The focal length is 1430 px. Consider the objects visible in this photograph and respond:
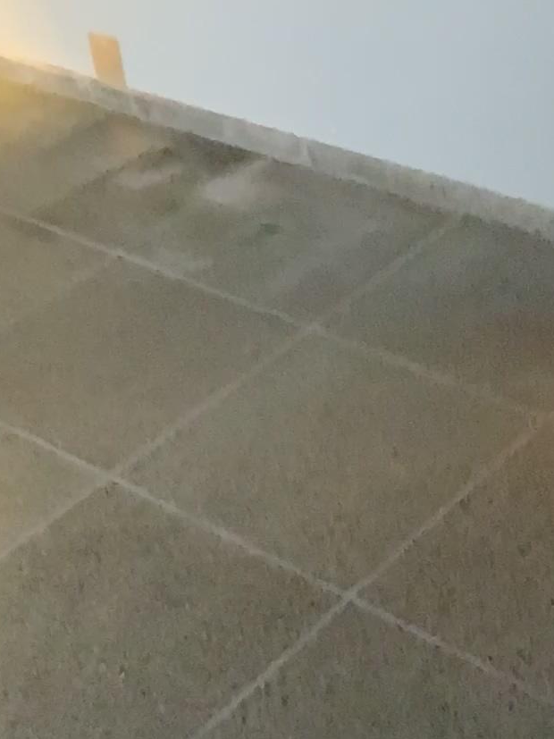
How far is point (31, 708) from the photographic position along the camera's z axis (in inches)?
102

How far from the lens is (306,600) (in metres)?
2.71

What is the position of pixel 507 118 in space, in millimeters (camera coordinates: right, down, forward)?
(577, -623, 3613)

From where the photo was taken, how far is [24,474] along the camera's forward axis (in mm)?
3185

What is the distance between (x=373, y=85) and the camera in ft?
12.8

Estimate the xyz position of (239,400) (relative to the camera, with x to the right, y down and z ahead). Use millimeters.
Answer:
(-85, 72, 3298)

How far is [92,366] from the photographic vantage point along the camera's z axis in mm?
3495

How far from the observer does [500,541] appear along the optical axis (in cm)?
277

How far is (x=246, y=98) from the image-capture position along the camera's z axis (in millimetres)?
4277

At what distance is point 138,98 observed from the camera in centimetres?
460

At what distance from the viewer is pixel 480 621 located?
2597 millimetres
